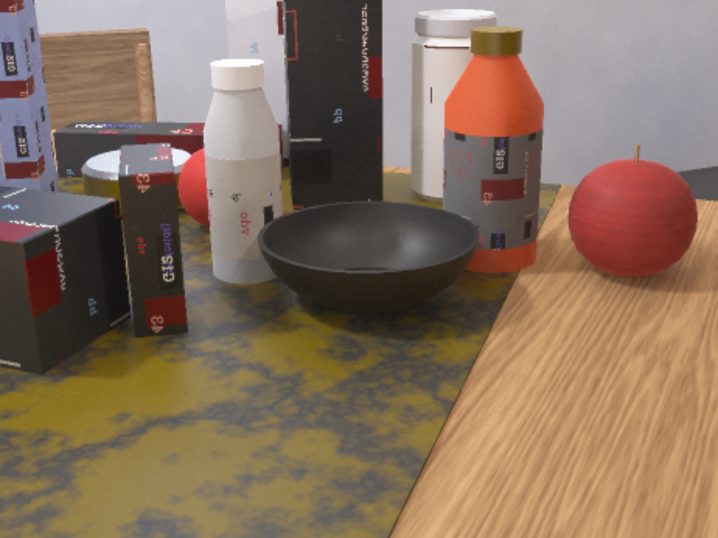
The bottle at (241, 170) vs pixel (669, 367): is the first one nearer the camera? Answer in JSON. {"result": false}
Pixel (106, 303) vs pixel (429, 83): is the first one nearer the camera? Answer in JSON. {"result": true}
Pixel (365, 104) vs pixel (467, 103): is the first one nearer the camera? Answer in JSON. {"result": false}
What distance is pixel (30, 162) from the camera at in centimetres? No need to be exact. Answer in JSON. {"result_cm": 64}
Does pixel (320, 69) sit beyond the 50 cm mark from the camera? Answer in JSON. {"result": true}
